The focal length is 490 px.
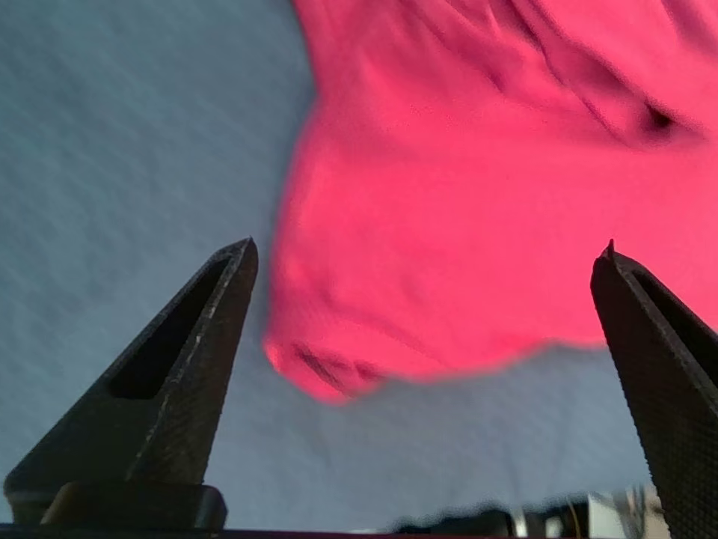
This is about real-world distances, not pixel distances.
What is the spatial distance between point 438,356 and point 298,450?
0.067 m

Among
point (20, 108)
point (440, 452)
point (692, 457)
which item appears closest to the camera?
point (692, 457)

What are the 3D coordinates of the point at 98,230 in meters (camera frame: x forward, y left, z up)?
(0.164, 0.085, 0.013)

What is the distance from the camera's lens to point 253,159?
0.172 m

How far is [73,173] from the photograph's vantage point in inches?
6.34

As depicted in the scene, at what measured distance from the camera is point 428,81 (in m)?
0.176

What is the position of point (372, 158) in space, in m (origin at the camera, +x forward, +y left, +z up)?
(0.176, -0.005, 0.040)

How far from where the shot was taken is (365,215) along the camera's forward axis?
0.579 ft

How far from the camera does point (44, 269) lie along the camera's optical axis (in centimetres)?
16.2

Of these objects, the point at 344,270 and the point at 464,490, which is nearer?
the point at 344,270

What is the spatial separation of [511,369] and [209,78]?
6.79 inches

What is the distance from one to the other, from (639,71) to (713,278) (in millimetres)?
124

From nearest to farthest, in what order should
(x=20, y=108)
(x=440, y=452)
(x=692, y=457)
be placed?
(x=692, y=457) < (x=20, y=108) < (x=440, y=452)

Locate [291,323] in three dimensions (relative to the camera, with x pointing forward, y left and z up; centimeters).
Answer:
(16.6, 2.3, -1.8)

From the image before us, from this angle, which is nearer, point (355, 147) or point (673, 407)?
point (673, 407)

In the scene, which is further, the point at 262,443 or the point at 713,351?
the point at 262,443

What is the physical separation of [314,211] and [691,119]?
0.185 metres

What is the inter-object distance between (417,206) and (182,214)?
0.083 m

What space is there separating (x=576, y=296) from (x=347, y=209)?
118mm

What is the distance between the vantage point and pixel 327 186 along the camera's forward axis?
0.172m

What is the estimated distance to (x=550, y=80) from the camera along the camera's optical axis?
0.188 metres

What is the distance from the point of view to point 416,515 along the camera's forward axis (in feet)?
0.768

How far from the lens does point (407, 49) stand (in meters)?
0.169
